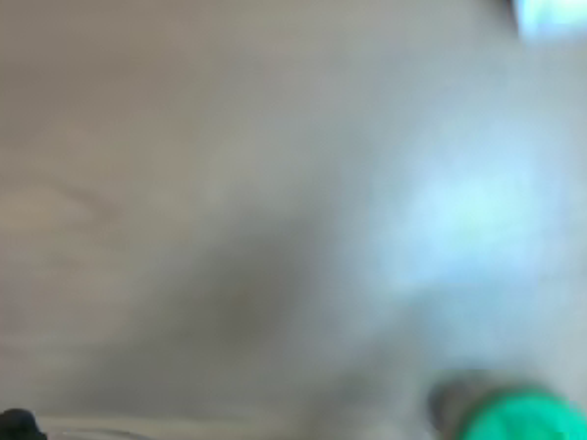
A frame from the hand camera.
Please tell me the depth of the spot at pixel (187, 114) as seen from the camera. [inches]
15.6 inches

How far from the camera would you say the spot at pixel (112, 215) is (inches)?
15.5 inches

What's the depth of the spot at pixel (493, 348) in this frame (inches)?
14.2 inches

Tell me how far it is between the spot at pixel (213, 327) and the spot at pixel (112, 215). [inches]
3.5 inches

